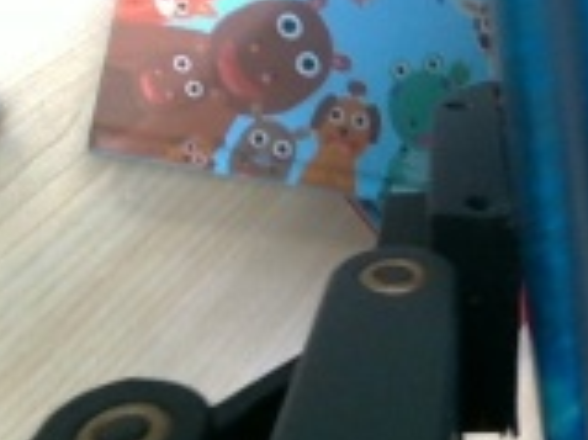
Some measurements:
Farther one, point [101, 160] or point [308, 430]? Use a full sentence. Out of point [101, 160] and point [308, 430], the one further from the camera is point [101, 160].
Farther one, point [438, 297] or point [286, 97]? Use a full sentence. Out of point [438, 297] and point [286, 97], the one further from the camera is point [286, 97].
Please tell me the depth of point [75, 271] as seen from the camera. Report lengths in millimeters. Use a full sentence. The camera depth at point [75, 271] is 318mm.
How far back from the lens is point [131, 356]? Report lengths in millimeters. Use a full sentence. Point [131, 356] appears at a camera distance of 326mm.
How far is point [238, 275] from me, looking through this camera? Report lengths in millimeters. Use a full sentence. The range from the camera to point [238, 275] is 332mm.
How distant is point [438, 297] from point [308, 430]? Report lengths in millimeters. Use a full sentence. The distance separating point [308, 430] and point [438, 297] is roughly 19mm.
